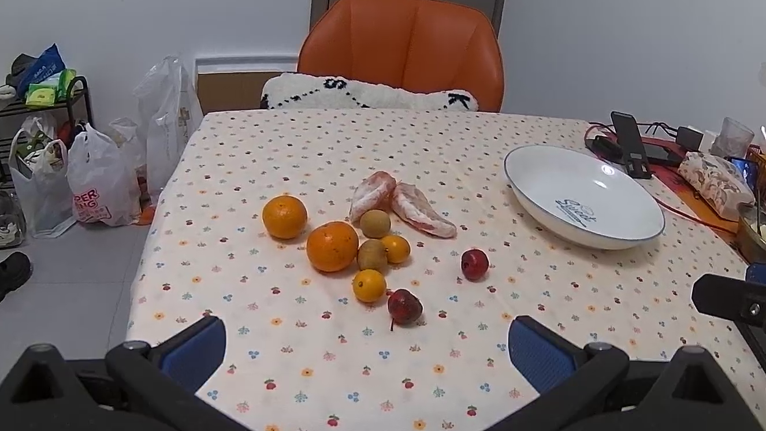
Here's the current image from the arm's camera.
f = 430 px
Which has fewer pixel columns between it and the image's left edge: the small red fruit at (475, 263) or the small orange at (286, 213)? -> the small orange
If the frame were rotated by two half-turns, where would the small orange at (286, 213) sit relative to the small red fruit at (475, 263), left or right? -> left
